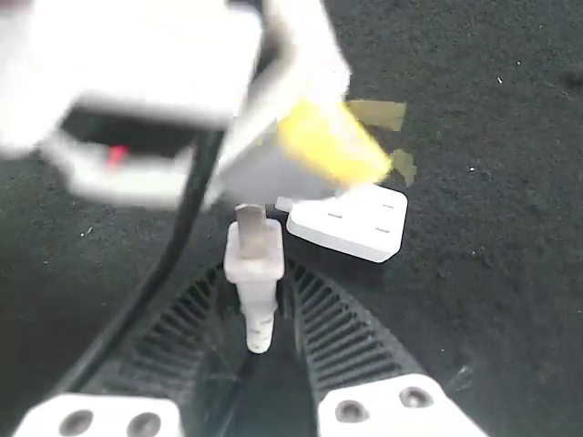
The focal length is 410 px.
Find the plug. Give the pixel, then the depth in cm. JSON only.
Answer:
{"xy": [253, 264], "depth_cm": 11.6}

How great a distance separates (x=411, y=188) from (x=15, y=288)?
0.18m

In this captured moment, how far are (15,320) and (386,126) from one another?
0.19 m

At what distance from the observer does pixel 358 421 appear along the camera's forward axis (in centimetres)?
7.4

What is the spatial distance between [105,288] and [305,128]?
0.12 meters

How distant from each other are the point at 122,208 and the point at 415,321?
138 mm

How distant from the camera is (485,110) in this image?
0.23 metres

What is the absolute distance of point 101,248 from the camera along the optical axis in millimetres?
173

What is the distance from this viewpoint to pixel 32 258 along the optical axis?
0.17 m

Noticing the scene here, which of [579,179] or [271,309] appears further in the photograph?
[579,179]

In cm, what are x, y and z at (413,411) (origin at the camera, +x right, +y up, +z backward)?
(2.2, -3.5, -7.4)

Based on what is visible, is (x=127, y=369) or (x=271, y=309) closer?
(x=127, y=369)

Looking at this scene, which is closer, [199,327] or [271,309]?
[199,327]

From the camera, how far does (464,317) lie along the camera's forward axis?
18.8 centimetres

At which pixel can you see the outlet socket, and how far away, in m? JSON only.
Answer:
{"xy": [352, 223], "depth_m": 0.173}

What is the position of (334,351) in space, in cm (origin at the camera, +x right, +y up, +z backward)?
(1.0, -3.0, -9.0)

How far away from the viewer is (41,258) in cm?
16.8

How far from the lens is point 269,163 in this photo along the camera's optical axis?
0.09m

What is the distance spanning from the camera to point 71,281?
167 millimetres
